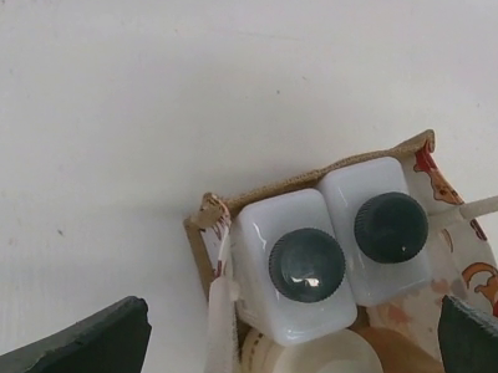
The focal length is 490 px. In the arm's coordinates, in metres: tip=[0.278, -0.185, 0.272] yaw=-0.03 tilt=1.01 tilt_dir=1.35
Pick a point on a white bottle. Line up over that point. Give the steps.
White bottle: at (381, 224)
Where the gripper would land: (208, 299)
Error right in the image ≈ 0.065 m
Error up in the image ≈ 0.039 m
Image right, in the arm's axes = (cos(yaw), sin(yaw)) = (cos(-0.03), sin(-0.03)) = (1.000, -0.030)
Image up, in the arm's axes = (-sin(yaw), cos(yaw)) = (0.030, 1.000)
Move = error right × image right + error up × image up = 0.065 × (1.000, -0.030) + 0.039 × (0.030, 1.000) = (0.066, 0.037) m
Target = tip + move = (0.278, -0.185) + (0.066, 0.037) = (0.344, -0.148) m
Distance to move = √(0.066² + 0.037²) = 0.076 m
Already lined up (within 0.02 m)? 0.076 ≥ 0.02, so no
